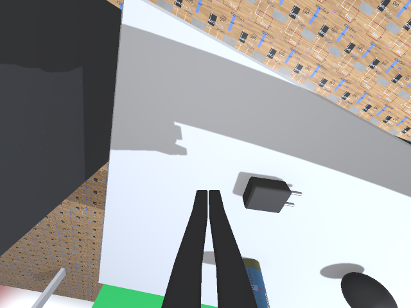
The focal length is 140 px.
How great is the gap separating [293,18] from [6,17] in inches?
34.99

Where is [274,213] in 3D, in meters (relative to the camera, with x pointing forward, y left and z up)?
(0.199, -0.097, -0.083)

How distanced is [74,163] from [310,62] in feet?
3.593

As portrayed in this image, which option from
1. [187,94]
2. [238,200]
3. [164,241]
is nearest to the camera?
[187,94]

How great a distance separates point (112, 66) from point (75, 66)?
15.0cm

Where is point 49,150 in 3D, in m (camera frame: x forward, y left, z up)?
(0.367, 0.403, 0.007)

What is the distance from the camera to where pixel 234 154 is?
0.154 m

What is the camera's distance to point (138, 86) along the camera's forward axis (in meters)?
0.124

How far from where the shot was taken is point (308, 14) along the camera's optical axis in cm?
61.7

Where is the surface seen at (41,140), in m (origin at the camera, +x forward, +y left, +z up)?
(0.336, 0.387, 0.033)

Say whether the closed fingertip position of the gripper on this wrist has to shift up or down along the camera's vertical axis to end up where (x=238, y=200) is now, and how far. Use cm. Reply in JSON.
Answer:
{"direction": "down", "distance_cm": 2.9}

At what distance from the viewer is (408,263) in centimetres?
25.0

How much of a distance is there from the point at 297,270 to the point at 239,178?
27.2cm

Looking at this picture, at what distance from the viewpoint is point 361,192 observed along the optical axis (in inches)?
6.80

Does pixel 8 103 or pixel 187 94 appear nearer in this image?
pixel 187 94

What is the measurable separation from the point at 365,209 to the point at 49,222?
241.9 centimetres

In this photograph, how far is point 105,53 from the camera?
425mm

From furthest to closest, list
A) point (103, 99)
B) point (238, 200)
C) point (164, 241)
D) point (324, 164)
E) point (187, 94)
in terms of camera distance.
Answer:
point (103, 99)
point (164, 241)
point (238, 200)
point (324, 164)
point (187, 94)

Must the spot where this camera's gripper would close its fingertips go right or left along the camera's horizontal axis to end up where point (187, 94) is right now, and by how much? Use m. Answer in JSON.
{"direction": "left", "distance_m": 0.018}

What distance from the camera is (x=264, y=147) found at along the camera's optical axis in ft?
0.484

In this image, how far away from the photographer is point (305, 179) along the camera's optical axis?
16.7cm

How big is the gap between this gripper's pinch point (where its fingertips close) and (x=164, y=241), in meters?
0.193

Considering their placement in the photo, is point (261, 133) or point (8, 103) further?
point (8, 103)

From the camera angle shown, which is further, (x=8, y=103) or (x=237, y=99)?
(x=8, y=103)

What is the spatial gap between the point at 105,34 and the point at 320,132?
1.853ft

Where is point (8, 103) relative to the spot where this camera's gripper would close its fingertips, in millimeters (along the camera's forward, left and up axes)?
(131, 352, 123)

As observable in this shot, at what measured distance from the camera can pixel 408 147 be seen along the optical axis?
0.461ft
